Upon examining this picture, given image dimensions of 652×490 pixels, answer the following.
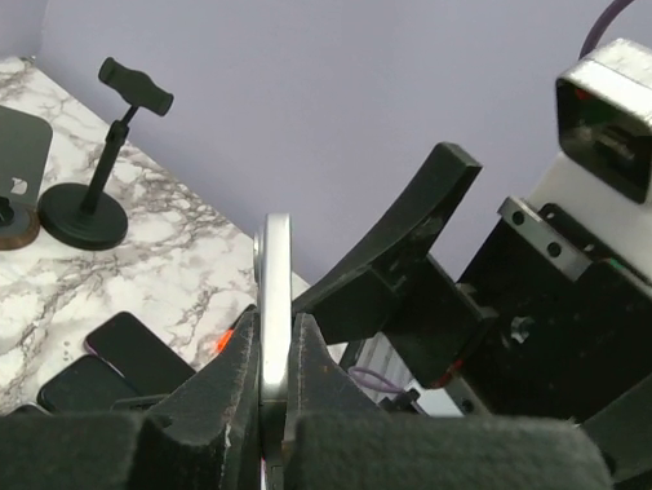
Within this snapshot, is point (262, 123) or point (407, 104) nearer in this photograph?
point (407, 104)

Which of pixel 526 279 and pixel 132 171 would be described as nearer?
pixel 526 279

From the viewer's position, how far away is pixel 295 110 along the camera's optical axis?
30.13 inches

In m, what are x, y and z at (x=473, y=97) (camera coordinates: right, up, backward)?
(0.196, 0.196, -0.689)

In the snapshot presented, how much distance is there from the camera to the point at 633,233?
0.18 meters

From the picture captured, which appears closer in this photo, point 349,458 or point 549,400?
point 349,458

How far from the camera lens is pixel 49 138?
53.7 centimetres

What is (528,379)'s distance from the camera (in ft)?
0.65

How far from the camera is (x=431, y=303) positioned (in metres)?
0.23

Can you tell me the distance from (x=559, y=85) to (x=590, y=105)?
0.01 meters

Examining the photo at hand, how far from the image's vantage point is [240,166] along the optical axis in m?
0.83

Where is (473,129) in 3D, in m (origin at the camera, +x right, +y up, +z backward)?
(0.200, 0.157, -0.704)

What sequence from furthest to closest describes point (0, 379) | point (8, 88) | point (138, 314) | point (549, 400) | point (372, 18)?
1. point (8, 88)
2. point (372, 18)
3. point (138, 314)
4. point (0, 379)
5. point (549, 400)

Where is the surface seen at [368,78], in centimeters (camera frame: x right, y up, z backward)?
(5.9, 23.3, -71.7)

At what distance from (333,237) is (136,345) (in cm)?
37.8

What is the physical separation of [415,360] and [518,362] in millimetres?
50

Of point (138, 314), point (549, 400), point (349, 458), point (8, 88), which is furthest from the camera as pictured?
point (8, 88)

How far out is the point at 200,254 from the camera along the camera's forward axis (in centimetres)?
73.4

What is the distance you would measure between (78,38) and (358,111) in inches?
19.20

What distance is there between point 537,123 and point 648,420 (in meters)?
0.60

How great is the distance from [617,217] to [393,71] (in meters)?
0.57

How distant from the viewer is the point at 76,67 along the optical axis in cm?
84.5

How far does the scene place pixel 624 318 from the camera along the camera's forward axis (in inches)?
6.71
